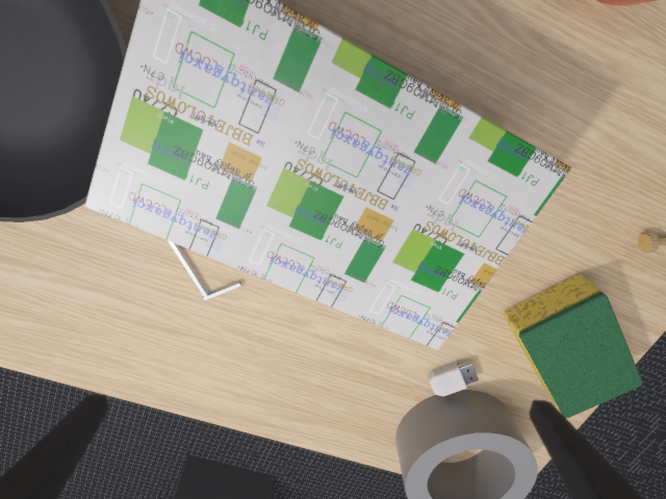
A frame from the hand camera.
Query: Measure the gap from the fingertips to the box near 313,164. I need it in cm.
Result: about 13.4 centimetres
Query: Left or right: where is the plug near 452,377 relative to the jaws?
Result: right
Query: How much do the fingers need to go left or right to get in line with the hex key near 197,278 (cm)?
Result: left 9.9 centimetres
